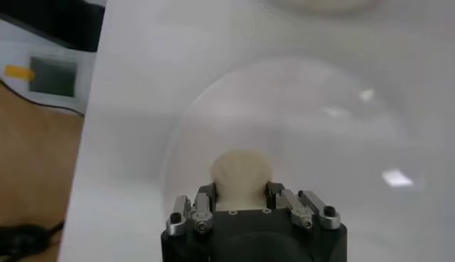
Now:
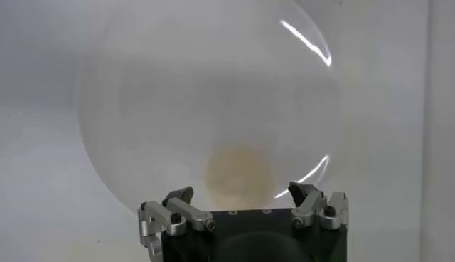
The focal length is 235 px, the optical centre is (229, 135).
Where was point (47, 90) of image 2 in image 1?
[132, 167]
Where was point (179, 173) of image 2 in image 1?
hidden
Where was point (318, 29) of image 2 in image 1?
[386, 112]
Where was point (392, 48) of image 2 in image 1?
out of view
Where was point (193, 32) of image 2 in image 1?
[262, 116]
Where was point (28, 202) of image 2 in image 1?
out of view
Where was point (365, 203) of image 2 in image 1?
out of view
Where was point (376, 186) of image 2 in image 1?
out of view
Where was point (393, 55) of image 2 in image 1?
out of view
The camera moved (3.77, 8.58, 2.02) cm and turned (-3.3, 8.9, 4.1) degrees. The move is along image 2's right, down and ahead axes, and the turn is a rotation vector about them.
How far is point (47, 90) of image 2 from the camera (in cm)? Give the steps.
Match in image 1: (132, 167)
Lens distortion: small
Without the rotation = (132, 167) rotated by (3.3, -8.9, -4.1) degrees = (89, 164)
Disparity in y = 164 − 90 = 74 px
Pixels from centre = 164 − 135 = 29 px
Depth = (focal length × move down − pixels from centre × move ahead) / disparity = (235 × 8.58 − 29 × 2.02) / 74 = (2016.3 − 58.58) / 74 = 1957.72 / 74 = 26.5 cm
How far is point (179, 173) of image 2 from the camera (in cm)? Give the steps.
Match in image 1: hidden, so can't triangulate
Depth by eye ≈ 29.3 cm
